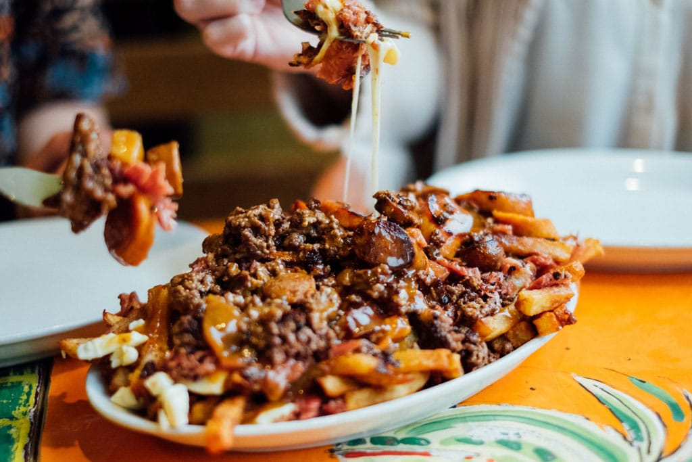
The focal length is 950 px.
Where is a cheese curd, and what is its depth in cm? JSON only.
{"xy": [113, 348], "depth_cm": 46.5}
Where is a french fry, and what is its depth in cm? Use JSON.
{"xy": [383, 392], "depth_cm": 45.9}
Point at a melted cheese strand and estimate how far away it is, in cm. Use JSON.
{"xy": [376, 61], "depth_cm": 54.2}
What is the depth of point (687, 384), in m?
0.520
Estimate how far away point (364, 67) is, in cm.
56.2
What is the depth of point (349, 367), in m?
0.453
